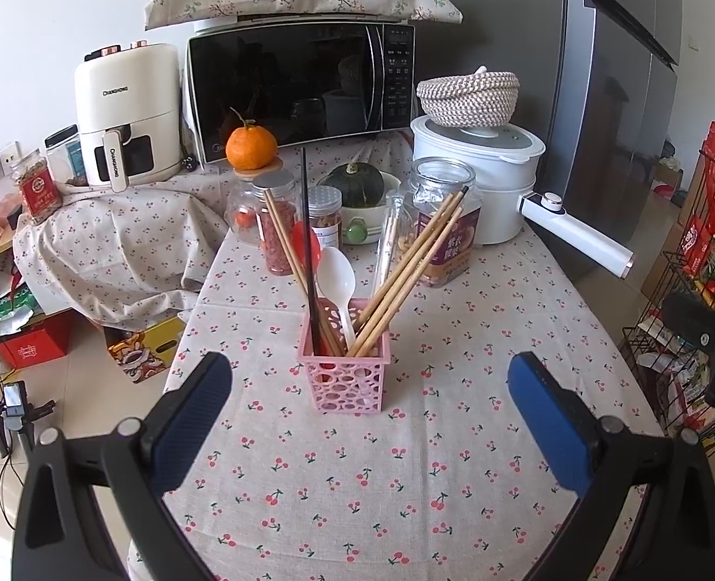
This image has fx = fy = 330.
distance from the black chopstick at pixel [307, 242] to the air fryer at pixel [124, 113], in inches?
19.9in
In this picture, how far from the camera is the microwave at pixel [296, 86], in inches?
20.1in
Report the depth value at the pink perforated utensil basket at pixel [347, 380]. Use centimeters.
28.6cm
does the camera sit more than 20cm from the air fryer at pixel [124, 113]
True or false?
true
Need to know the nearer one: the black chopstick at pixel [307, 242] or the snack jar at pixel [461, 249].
the black chopstick
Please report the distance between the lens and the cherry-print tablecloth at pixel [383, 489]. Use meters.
0.264m
